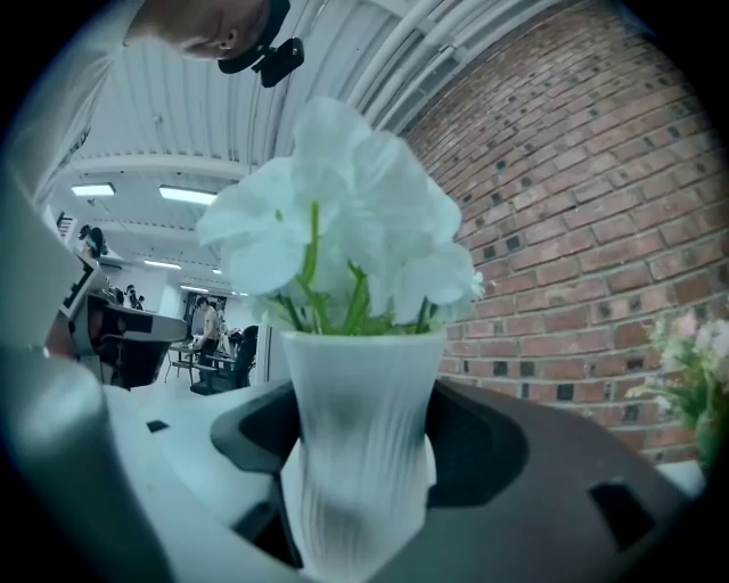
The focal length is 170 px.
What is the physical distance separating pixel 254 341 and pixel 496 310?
6.424 feet

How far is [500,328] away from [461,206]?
1.504 ft

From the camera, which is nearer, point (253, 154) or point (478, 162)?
point (478, 162)

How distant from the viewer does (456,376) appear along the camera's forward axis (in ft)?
1.639

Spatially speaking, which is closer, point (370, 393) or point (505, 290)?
point (370, 393)

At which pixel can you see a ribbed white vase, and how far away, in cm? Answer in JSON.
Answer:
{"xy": [359, 423], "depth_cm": 5.6}

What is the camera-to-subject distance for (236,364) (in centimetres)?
137.9

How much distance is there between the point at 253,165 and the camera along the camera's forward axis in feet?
5.029

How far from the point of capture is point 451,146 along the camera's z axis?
61.2 centimetres

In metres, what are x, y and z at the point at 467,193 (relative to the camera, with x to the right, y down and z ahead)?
(0.392, -0.377, 0.546)

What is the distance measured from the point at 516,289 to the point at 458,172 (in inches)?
21.07

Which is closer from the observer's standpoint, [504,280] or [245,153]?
[504,280]

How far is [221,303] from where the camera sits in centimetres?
529.9

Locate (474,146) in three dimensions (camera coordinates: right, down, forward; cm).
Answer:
(45.0, -59.8, 50.7)

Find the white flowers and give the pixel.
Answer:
[343, 218]

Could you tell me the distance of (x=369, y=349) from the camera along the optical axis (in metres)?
0.054

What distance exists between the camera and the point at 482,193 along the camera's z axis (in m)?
0.491

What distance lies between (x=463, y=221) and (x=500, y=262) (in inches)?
8.64

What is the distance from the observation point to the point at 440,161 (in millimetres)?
676
